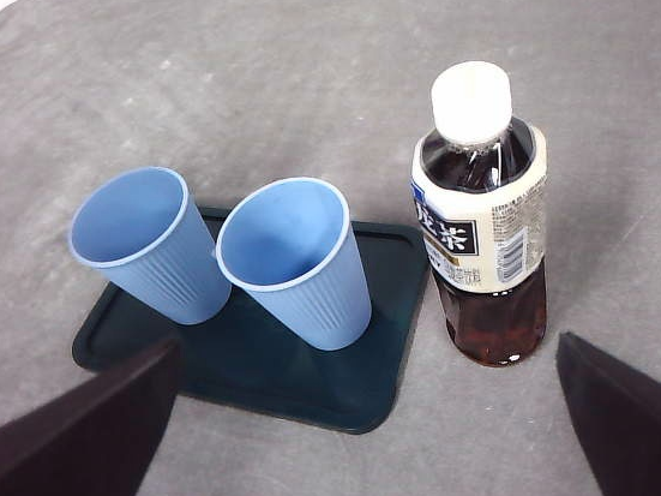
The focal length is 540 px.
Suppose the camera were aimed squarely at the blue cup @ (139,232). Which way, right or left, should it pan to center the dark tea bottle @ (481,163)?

Right

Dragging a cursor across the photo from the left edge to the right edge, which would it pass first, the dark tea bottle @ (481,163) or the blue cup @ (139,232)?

The blue cup

